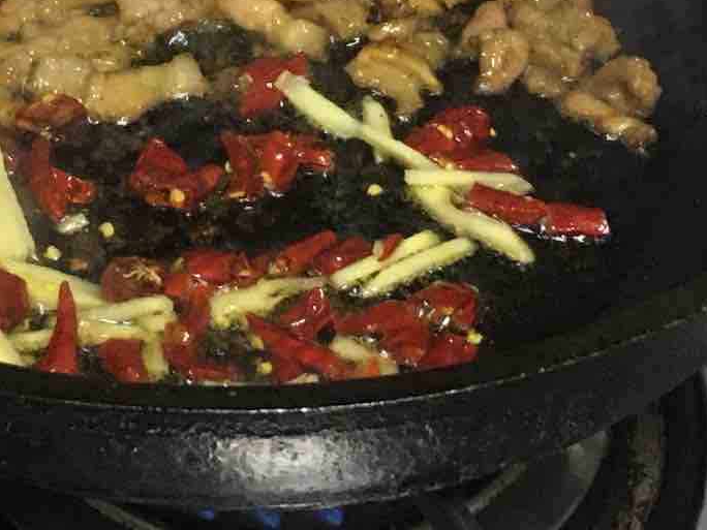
[request] Find the distance between the surface at [572, 237] and the camera. No need to be exact.
[reply] approximately 503 millimeters
[request] How far is the surface at [209, 54] from me, looking through this camera? No need to be exact.
[reply] approximately 551 millimeters
[request] What is the depth value of the red chili piece @ [539, 214]? No need to be exact.
[reply] approximately 504 millimeters
[request] What's the camera depth reading for the surface at [195, 85]? No need to be exact.
[reply] approximately 538 millimeters
[request] distance camera the surface at [52, 305]
No need to be exact.
[reply] approximately 482 millimeters
[request] how far the surface at [195, 85] from the red chili piece @ [539, 214]
No need to be exact.
[reply] approximately 86 millimeters
